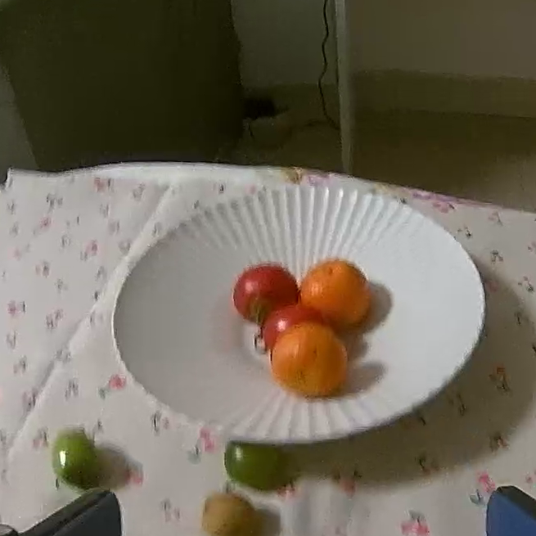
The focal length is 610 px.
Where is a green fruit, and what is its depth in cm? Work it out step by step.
Position in the image: (260, 468)
Opposite edges: (224, 464), (290, 470)
Size in pixels = √((290 - 224)² + (470 - 464)²) = 66 px
Physical size ≈ 3.3 cm
Depth = focal length × physical size / size in pixels = 610 × 3.3 / 66 = 30.5 cm
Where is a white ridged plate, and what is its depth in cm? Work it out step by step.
Position in the image: (183, 342)
Opposite edges: (114, 314), (484, 314)
Size in pixels = 484 - 114 = 370 px
Physical size ≈ 20.8 cm
Depth = focal length × physical size / size in pixels = 610 × 20.8 / 370 = 34.3 cm
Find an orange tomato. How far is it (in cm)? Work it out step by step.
Position in the image: (310, 361)
Opposite edges: (271, 360), (347, 360)
Size in pixels = 347 - 271 = 76 px
Physical size ≈ 3.8 cm
Depth = focal length × physical size / size in pixels = 610 × 3.8 / 76 = 30.5 cm
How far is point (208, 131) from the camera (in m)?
1.024
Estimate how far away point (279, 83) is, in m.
1.269
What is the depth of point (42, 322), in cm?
40.5
